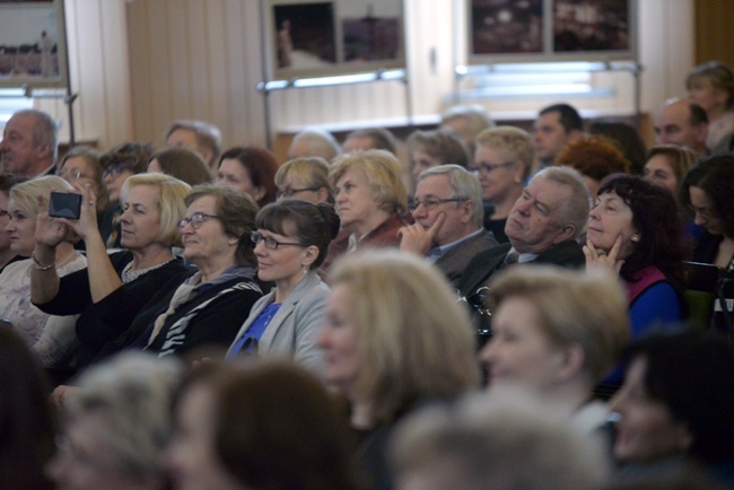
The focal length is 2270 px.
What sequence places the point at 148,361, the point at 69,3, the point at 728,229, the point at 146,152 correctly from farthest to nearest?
the point at 69,3, the point at 146,152, the point at 728,229, the point at 148,361

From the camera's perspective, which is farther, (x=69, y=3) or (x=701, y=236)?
(x=69, y=3)

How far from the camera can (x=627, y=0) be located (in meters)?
16.3

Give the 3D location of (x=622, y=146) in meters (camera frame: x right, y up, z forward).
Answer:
(1.36, 0.52, 12.02)

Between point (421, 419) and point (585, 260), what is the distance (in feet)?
16.7

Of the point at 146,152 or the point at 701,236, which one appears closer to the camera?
the point at 701,236

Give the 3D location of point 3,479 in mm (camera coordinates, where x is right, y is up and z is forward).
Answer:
(-728, -470, 4546)

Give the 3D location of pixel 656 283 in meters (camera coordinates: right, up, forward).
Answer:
(0.94, -0.13, 7.35)

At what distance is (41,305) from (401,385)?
4610 millimetres

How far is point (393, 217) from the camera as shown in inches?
379

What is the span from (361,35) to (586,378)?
11.2 m

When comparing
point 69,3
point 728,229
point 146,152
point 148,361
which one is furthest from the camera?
point 69,3

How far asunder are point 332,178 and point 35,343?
154cm

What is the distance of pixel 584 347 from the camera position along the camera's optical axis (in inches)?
187

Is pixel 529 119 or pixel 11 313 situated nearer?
pixel 11 313

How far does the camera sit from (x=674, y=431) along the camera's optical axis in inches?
169

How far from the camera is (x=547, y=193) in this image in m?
8.44

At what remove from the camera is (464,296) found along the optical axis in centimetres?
839

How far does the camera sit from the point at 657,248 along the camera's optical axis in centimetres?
753

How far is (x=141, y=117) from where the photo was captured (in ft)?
53.5

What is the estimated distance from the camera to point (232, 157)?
35.0 ft

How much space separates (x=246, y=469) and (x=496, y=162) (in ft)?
25.7

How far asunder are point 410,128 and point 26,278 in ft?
26.8
